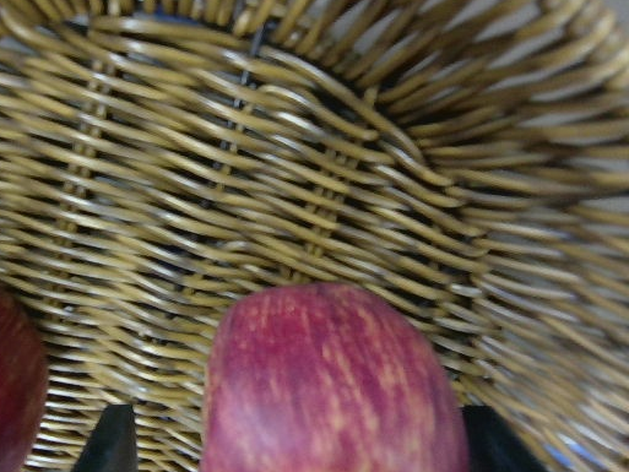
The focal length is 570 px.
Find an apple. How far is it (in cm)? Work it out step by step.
Position in the image: (329, 408)
Edge pixels: (204, 408), (457, 408)
Apparent size = 457 - 204 = 253 px
Actual size ≈ 5.3 cm
Distance = focal length · actual size / apparent size = 570 · 5.3 / 253 = 11.9 cm
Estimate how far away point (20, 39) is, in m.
0.13
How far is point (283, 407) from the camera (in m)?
0.11
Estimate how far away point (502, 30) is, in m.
0.10
